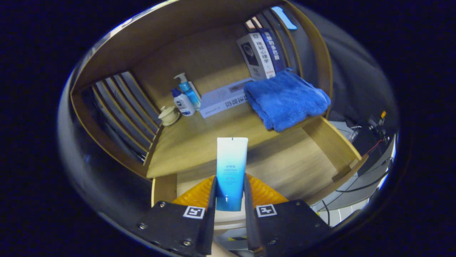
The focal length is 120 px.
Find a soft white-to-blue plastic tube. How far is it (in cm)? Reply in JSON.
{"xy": [232, 145], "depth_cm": 13.4}
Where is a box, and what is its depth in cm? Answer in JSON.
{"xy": [227, 96], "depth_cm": 36.6}
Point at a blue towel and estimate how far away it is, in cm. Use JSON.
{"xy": [285, 100], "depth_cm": 20.5}
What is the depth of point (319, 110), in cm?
18.9
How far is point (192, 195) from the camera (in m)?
0.091
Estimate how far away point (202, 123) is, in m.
0.353
